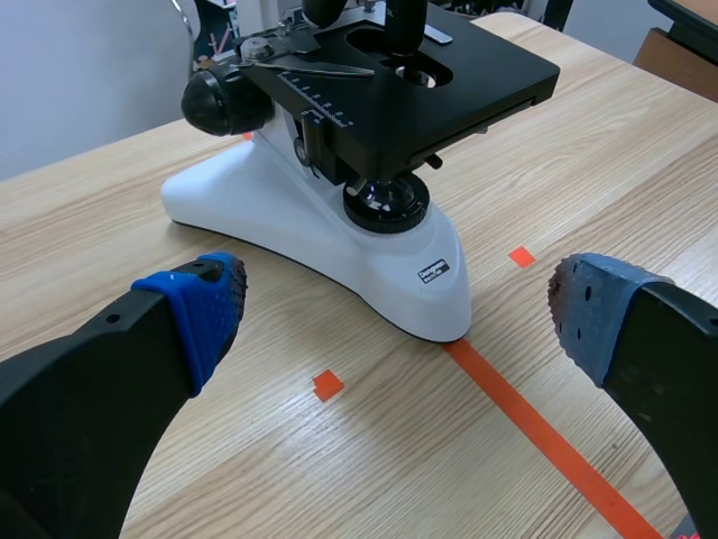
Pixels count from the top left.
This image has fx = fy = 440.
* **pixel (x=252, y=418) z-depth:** 31 centimetres
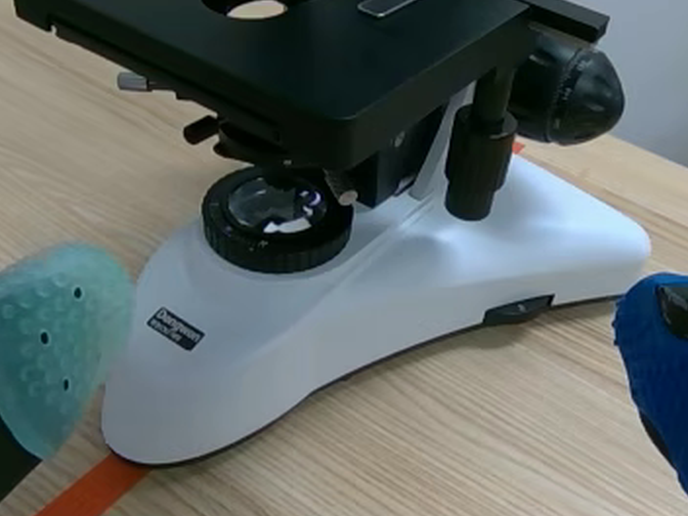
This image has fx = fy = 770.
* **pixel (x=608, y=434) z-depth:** 37 centimetres
